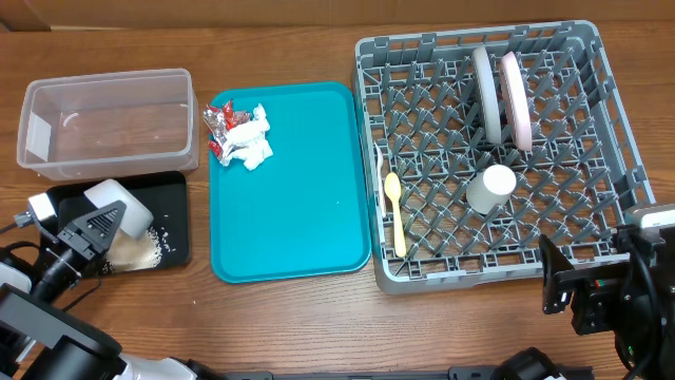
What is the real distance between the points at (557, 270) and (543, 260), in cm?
6.4
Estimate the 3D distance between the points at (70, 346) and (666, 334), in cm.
49.2
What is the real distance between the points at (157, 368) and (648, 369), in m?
0.543
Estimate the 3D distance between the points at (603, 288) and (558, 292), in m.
0.041
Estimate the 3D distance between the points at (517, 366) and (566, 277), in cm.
31.3
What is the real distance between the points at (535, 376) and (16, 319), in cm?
63.2
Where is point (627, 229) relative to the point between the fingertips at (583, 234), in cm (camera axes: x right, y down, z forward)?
4.5, -0.6, -0.3
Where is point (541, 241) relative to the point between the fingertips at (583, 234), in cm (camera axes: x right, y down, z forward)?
-5.0, 0.6, -1.0
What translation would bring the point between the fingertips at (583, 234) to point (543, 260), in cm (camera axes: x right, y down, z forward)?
-4.8, 2.6, -1.1
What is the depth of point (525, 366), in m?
0.690
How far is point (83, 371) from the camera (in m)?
0.445
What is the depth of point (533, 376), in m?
0.674
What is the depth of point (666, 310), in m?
0.331
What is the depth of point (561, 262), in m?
0.456
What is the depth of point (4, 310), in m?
0.433
